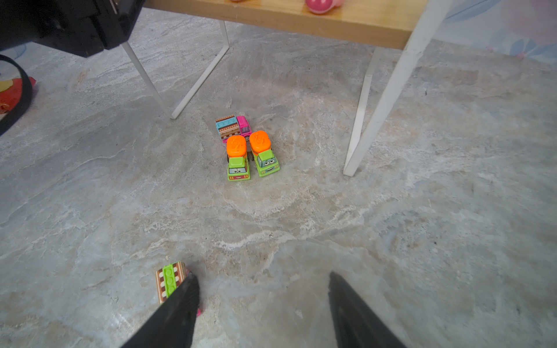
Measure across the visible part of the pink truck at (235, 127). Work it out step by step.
Actual size ≈ 4.5 cm
Edges: (217, 130), (250, 126)
Size in the image = √((250 − 217)² + (130 − 126)²) = 33 px
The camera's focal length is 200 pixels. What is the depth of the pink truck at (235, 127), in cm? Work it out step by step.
Depth = focal length × actual size ÷ size in the image = 200 × 4.5 ÷ 33 = 27.3 cm
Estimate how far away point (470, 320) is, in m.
0.185
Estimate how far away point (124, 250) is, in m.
0.232
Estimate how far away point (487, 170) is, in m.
0.254
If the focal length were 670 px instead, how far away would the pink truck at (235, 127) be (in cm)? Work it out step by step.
Depth = focal length × actual size ÷ size in the image = 670 × 4.5 ÷ 33 = 91.4 cm
